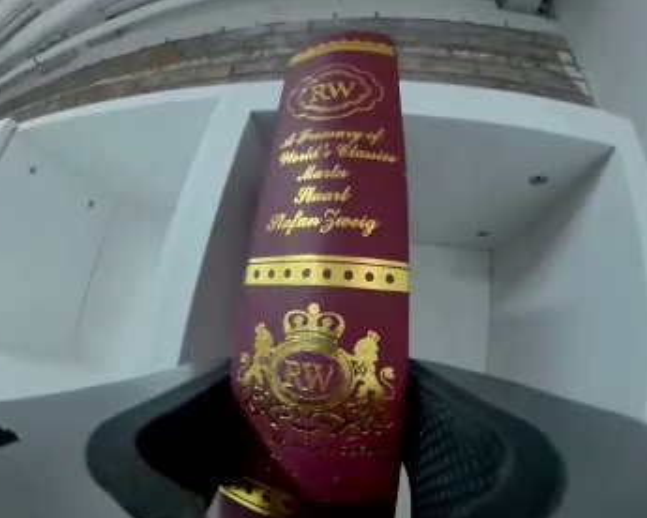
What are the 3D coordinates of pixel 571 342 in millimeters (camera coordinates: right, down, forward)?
(193, 70, 178)

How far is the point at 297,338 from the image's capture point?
0.070 meters

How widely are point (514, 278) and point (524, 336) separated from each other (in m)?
0.067

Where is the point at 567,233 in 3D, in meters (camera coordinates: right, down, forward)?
(0.205, -0.017, 0.193)

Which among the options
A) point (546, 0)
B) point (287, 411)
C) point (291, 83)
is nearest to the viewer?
point (287, 411)

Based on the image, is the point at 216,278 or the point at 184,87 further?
the point at 184,87

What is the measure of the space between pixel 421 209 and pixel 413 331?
0.535 ft

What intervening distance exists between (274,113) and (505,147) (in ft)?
0.531

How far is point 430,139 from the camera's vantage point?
0.583 feet

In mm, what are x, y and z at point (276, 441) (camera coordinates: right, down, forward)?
(-13, 50, 70)

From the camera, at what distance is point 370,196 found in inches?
3.13

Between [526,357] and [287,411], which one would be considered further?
[526,357]

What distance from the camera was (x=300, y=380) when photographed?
6.8cm

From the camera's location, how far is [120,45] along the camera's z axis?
82.4 centimetres

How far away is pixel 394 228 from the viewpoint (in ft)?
0.264

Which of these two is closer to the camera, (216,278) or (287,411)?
(287,411)

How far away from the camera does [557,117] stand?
0.142 m

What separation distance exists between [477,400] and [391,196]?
59mm

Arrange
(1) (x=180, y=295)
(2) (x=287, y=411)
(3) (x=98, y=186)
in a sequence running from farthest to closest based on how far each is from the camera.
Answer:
(3) (x=98, y=186) → (1) (x=180, y=295) → (2) (x=287, y=411)

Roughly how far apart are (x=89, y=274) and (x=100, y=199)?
0.472 ft

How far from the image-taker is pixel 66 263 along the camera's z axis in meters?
0.399

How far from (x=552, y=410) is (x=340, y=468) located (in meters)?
0.054

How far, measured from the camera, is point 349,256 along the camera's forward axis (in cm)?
7.4
